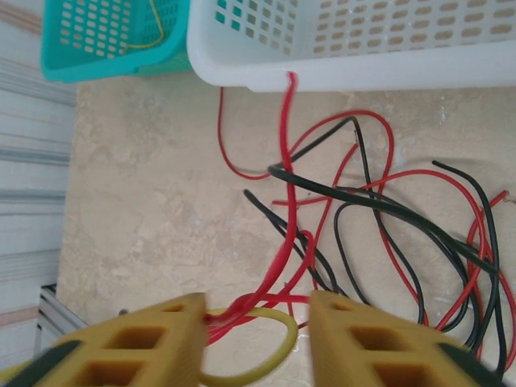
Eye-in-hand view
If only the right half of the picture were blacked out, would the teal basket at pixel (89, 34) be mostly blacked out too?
No.
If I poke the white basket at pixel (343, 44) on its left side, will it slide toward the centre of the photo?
No.
